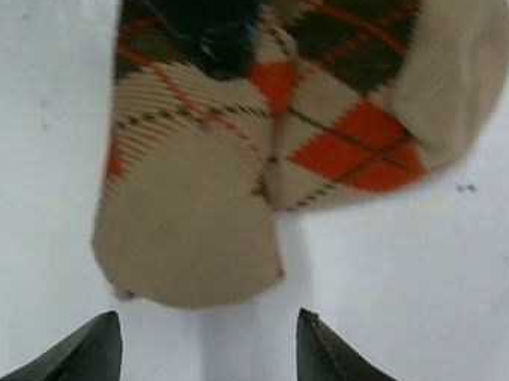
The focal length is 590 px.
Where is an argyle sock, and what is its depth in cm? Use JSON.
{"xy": [182, 240], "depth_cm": 15.7}
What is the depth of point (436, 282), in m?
0.214
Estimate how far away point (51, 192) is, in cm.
21.3
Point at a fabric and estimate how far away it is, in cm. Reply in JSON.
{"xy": [373, 84], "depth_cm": 17.7}
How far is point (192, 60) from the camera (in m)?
0.165
